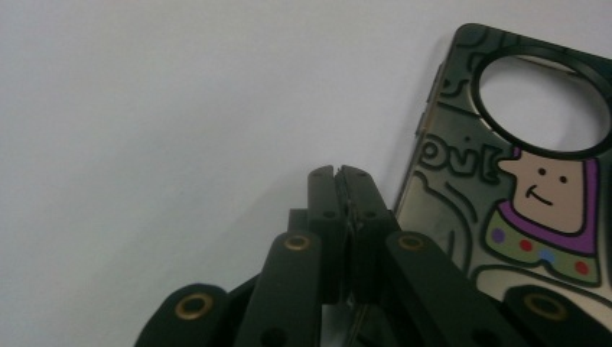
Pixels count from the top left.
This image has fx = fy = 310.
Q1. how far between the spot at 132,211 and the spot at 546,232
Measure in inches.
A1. Around 5.8 in.

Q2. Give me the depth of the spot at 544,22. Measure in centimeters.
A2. Around 16.0 cm.

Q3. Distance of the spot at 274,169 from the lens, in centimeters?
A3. Around 12.6 cm.

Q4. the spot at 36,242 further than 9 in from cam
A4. No.

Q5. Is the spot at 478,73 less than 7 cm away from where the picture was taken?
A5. No.

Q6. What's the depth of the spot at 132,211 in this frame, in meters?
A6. Around 0.120 m.

